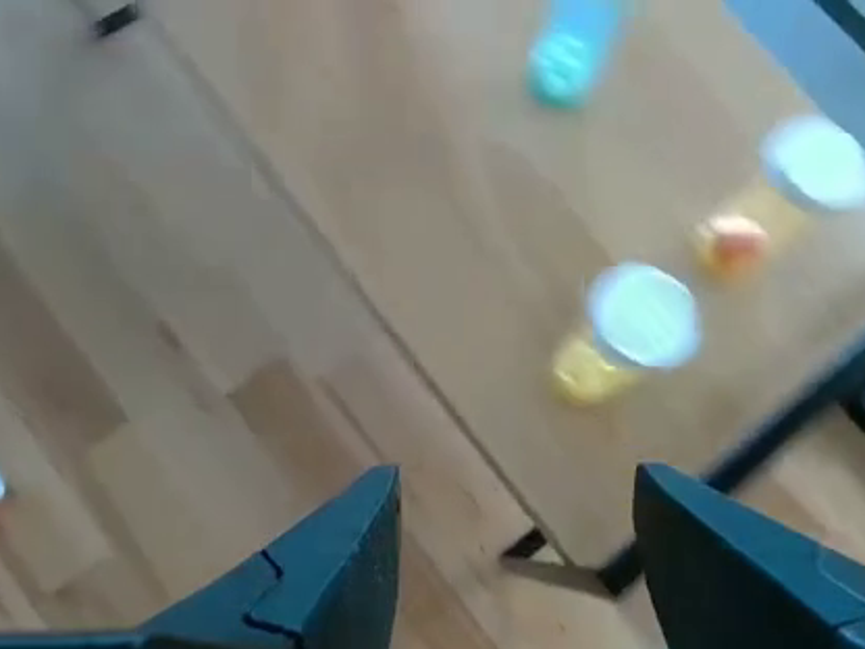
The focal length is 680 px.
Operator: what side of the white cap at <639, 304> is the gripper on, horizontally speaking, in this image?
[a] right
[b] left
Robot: b
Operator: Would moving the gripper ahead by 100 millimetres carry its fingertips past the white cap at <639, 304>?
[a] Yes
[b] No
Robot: a
